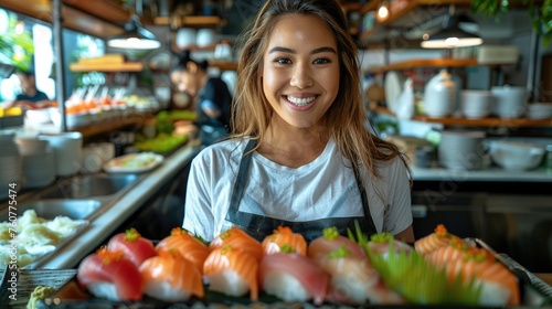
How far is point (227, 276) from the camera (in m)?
0.76
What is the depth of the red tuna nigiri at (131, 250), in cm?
82.5
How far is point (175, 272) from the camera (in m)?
0.73
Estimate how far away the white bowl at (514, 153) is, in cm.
343.6
